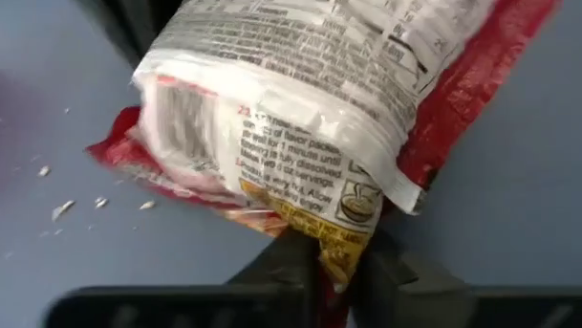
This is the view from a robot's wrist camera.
(1) Can you estimate how far point (194, 154) is from point (358, 268), in metres?
Solution: 0.059 metres
(2) So how far away from us is point (437, 23) in this picture, in metres?
Solution: 0.082 metres
(3) Estimate the extra distance from the camera to point (58, 280) compared with point (358, 268). Use metres.
Solution: 0.063 metres
(4) Range to point (379, 122), in metres?
Solution: 0.074 metres
(5) Checking: how far is point (254, 21) from my camera right now, in metres?
Solution: 0.082 metres
